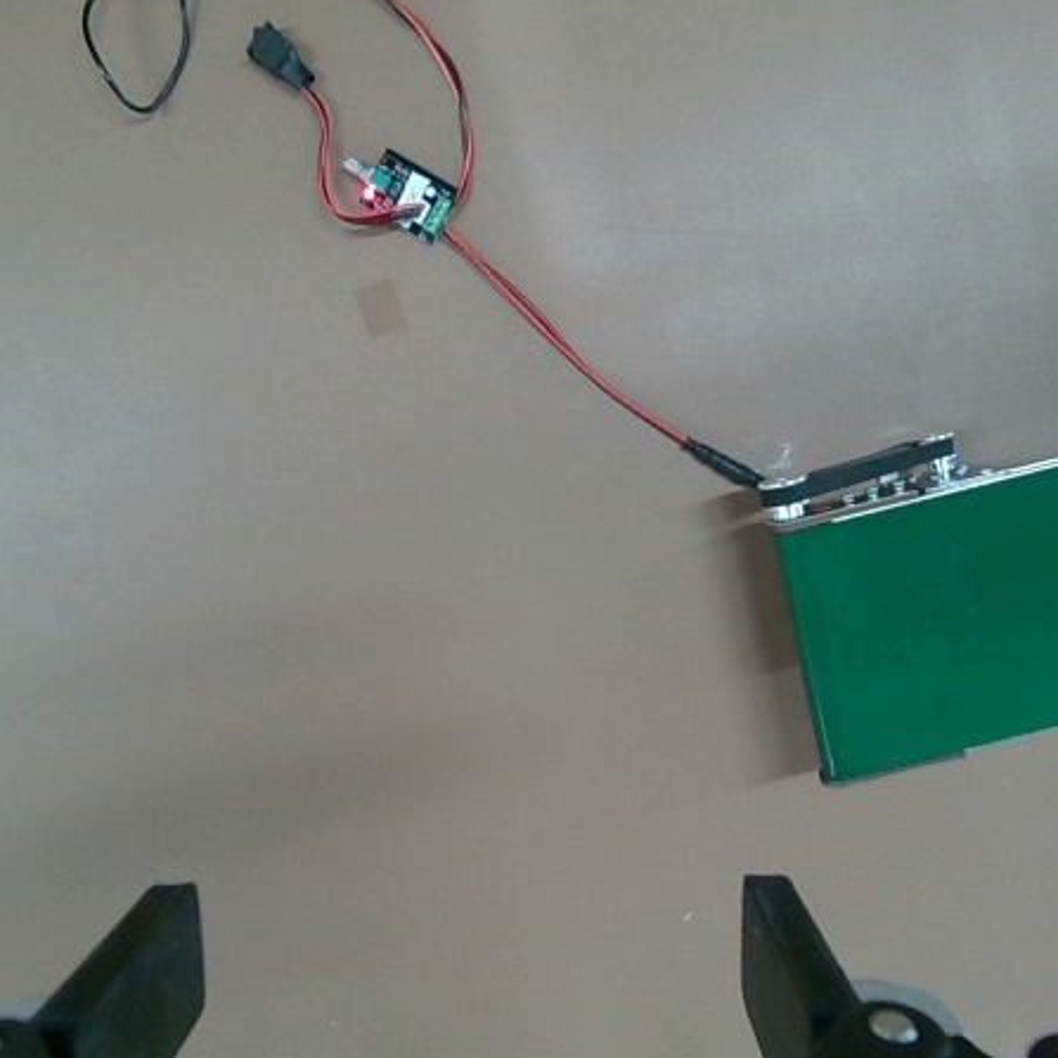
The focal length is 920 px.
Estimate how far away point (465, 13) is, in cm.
52.0
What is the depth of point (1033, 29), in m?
0.527
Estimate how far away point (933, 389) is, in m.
0.558
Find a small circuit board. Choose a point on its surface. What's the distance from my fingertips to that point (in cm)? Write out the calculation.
Where the fingertips would meet: at (477, 901), depth ≈ 16.4 cm
Small circuit board: at (398, 183), depth ≈ 52.6 cm
Forward = object depth − fingertip depth = 52.6 − 16.4 = 36.2 cm
Right of the fingertips ≈ -6.8 cm
Down from the fingertips ≈ -27.6 cm
Total distance = √(forward² + right² + down²) = √(36.2² + (-6.8)² + (-27.6)²) = 46.0 cm
